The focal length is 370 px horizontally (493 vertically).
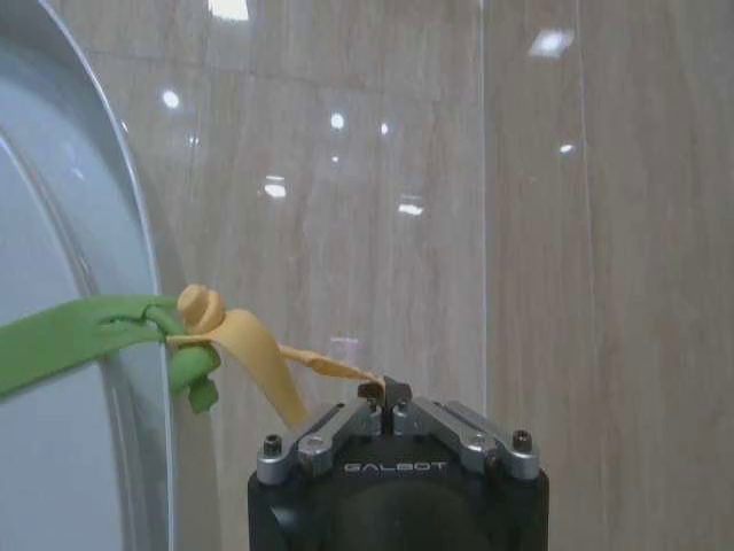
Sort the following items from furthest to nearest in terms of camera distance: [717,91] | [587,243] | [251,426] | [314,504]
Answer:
[251,426], [587,243], [717,91], [314,504]

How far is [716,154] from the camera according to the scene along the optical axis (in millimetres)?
248

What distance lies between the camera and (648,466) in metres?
0.28

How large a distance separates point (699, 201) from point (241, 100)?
23.56 inches

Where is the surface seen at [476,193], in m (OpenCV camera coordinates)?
(0.178, -0.110, 0.633)

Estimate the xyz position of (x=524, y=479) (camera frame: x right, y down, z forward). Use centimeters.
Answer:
(4.9, 4.8, 11.8)

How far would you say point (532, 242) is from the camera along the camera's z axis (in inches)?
18.67

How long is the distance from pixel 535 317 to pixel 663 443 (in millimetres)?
196

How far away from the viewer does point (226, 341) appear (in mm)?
149

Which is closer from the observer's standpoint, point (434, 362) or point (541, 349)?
point (541, 349)

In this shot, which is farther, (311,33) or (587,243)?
(311,33)

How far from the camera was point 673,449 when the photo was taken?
0.26 metres

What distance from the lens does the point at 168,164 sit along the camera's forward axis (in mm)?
578

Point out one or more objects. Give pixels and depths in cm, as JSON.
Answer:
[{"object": "yellow strap", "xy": [248, 350], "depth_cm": 15.1}]

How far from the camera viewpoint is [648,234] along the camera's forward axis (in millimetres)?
296

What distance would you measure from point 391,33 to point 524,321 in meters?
0.44

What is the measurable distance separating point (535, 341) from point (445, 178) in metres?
0.27

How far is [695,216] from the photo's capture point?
258 mm
